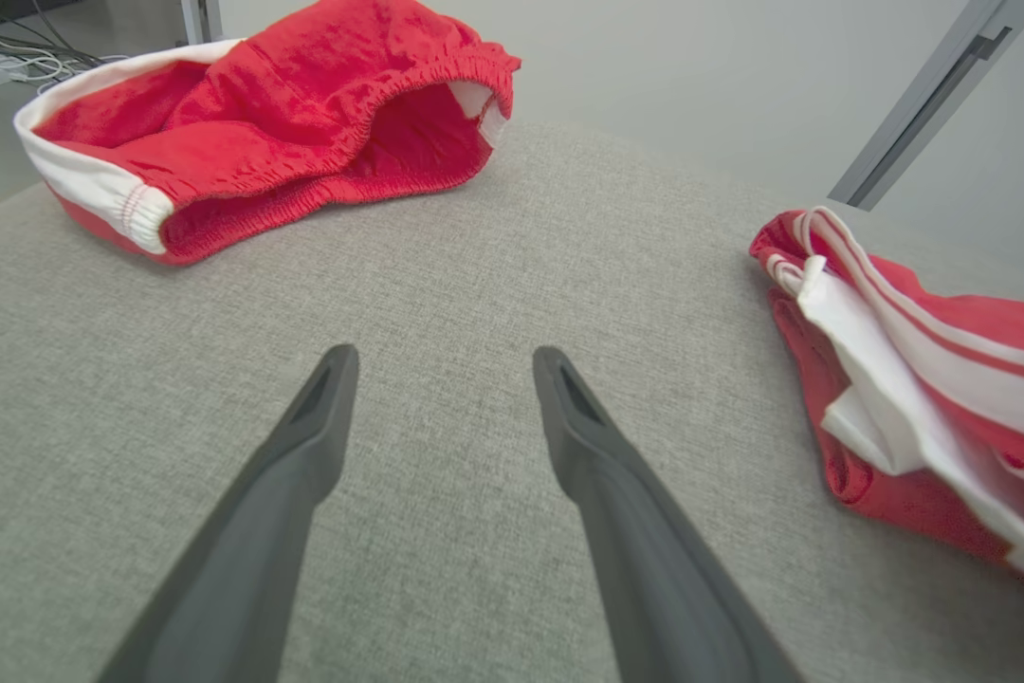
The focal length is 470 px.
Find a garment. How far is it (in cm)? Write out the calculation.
Pixel: (193, 143)
Edge pixels: (53, 190), (512, 57)
Size in the image = √((512 − 53)² + (190 − 57)²) = 478 px
Physical size ≈ 20.3 cm
Distance from the camera = focal length × physical size / size in the image = 470 × 20.3 / 478 = 20.0 cm
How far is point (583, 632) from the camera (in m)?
0.125
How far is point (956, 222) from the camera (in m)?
0.592
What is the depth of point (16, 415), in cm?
14.6
